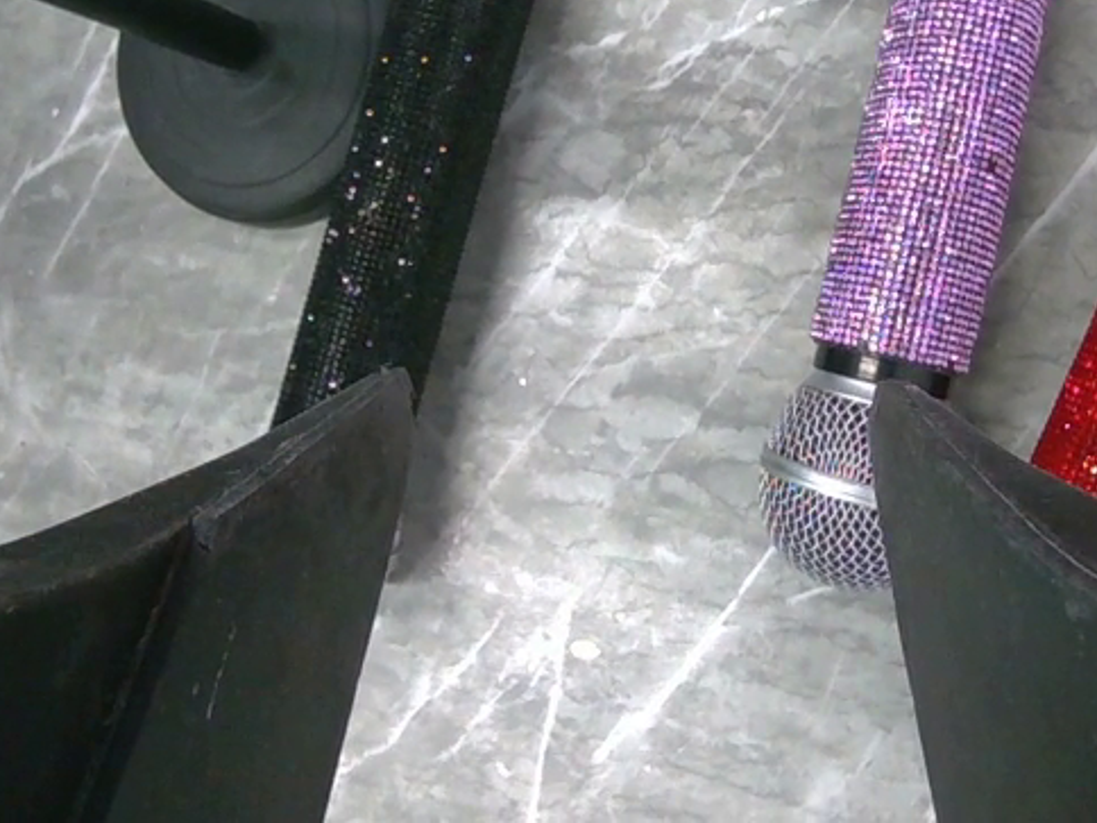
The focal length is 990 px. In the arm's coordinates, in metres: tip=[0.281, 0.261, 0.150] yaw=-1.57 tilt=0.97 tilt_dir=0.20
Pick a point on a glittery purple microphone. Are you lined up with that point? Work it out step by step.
Glittery purple microphone: pixel (921, 221)
Where the gripper would land if lowered straight down: (789, 372)
Gap right in the picture ~ 0.039 m
Gap up in the picture ~ 0.038 m
Picture right, in the arm's axes = (cos(yaw), sin(yaw)) = (cos(-1.57), sin(-1.57)) = (0.001, -1.000)
Picture up, in the arm's axes = (-sin(yaw), cos(yaw)) = (1.000, 0.001)
Move = gap right * picture right + gap up * picture up = 0.039 * (0.001, -1.000) + 0.038 * (1.000, 0.001) = (0.038, -0.039) m
Target = tip + move = (0.281, 0.261) + (0.038, -0.039) = (0.319, 0.222) m
Distance to move = sqrt(0.038**2 + (-0.039)**2) = 0.054 m
Lined up (within 0.02 m)? 0.054 >= 0.02, so no
